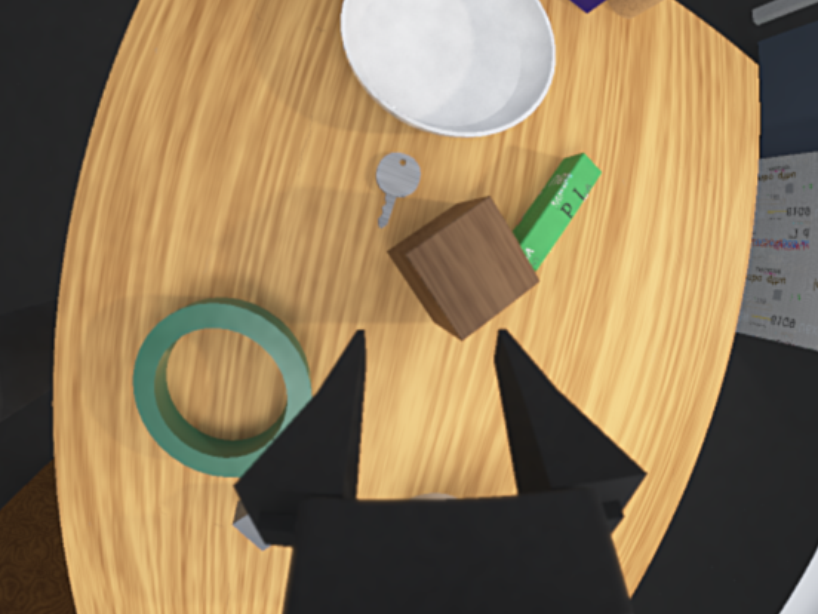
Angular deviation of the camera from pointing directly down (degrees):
15 deg
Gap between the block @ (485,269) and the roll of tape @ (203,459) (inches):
3 inches
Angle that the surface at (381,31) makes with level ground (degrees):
0 deg
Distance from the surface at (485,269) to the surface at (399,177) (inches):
3 inches
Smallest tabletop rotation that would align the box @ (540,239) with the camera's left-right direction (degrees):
51 deg
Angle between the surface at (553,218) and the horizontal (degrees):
0 deg
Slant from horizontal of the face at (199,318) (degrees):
0 deg
